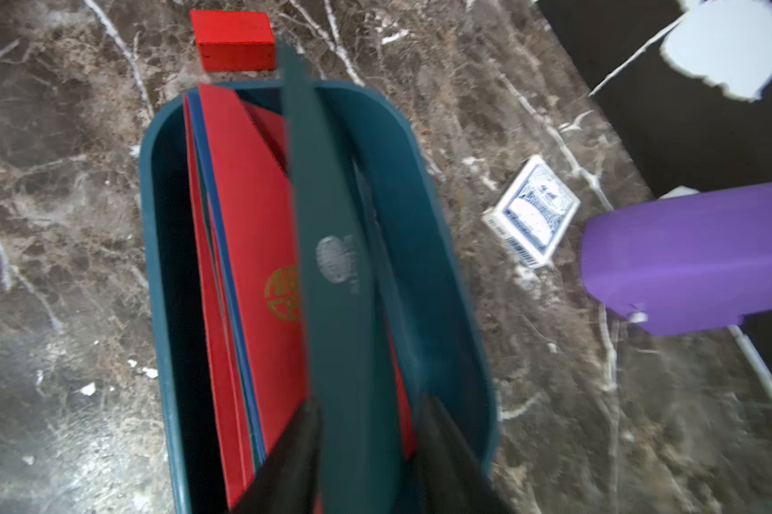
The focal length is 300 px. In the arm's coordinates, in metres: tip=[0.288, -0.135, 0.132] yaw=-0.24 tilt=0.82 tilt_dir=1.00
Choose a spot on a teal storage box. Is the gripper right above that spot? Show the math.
Teal storage box: at (443, 363)
Where the gripper would land: (304, 368)
Gap right in the picture ≈ 0.092 m
Gap up in the picture ≈ 0.002 m
Picture right, in the arm's axes = (cos(yaw), sin(yaw)) = (cos(-0.24), sin(-0.24)) = (0.971, -0.238)
Picture up, in the arm's axes = (-sin(yaw), cos(yaw)) = (0.238, 0.971)
Move = gap right × picture right + gap up × picture up = 0.092 × (0.971, -0.238) + 0.002 × (0.238, 0.971) = (0.090, -0.020) m
Goal = tip + move = (0.288, -0.135) + (0.090, -0.020) = (0.378, -0.155) m
Distance to move = √(0.090² + (-0.020)²) = 0.092 m
Lined up (within 0.02 m)? 0.092 ≥ 0.02, so no
